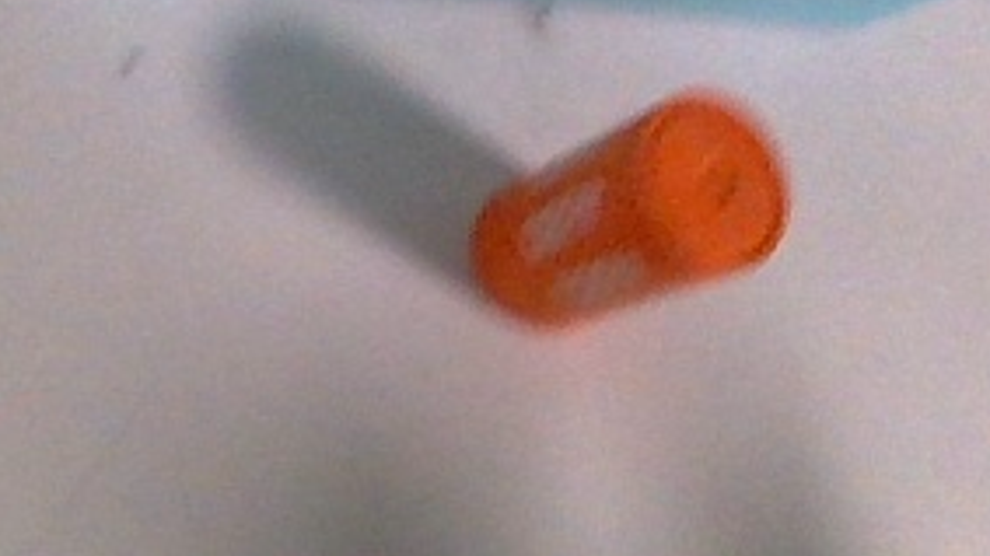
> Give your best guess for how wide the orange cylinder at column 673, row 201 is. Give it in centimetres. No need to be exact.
Roughly 4 cm.
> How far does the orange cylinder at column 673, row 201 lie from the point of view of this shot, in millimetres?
Somewhere near 331 mm.
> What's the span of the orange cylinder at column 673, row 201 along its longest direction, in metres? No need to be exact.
Around 0.09 m long.
